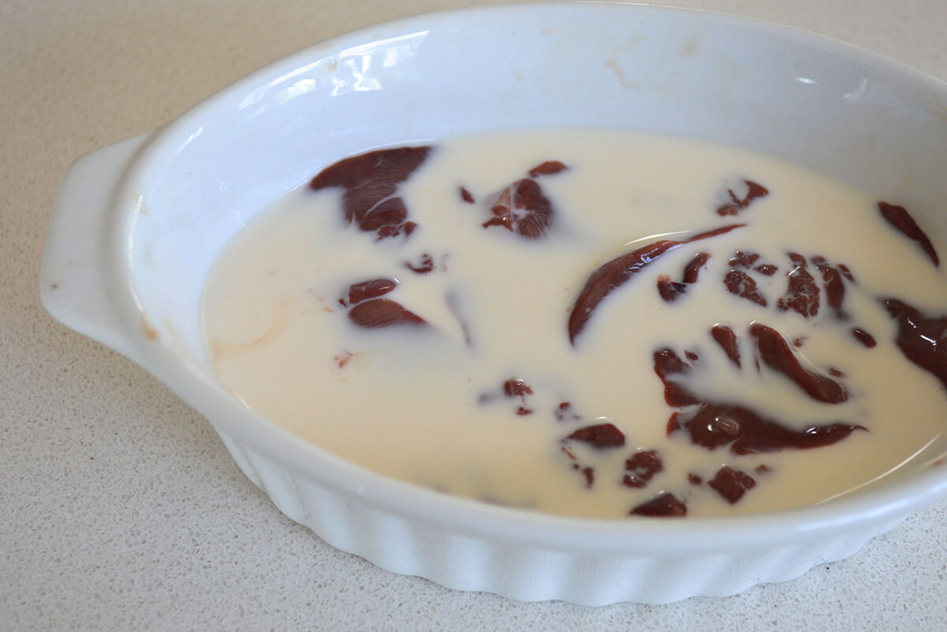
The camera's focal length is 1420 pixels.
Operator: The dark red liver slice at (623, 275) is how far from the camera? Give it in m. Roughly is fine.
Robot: 0.40 m.
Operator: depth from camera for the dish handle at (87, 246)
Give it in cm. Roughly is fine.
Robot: 34 cm.
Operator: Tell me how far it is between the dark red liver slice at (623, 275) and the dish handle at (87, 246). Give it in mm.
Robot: 145 mm.
